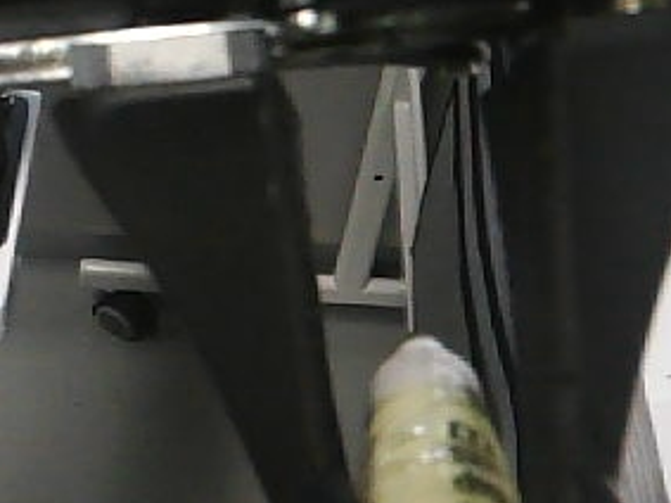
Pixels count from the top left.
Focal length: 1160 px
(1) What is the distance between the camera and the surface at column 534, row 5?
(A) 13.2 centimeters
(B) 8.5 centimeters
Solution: A
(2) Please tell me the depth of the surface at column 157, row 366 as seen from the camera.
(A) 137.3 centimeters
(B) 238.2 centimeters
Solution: A
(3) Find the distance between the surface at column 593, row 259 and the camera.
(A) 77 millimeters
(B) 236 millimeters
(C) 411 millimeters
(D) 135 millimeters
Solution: D
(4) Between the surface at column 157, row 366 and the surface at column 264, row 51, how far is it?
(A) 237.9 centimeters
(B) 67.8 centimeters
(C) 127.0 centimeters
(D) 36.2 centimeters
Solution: C
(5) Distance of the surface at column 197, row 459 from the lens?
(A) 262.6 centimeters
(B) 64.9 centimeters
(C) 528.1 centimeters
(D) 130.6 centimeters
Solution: D
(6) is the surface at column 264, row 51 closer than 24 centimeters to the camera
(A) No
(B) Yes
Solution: B
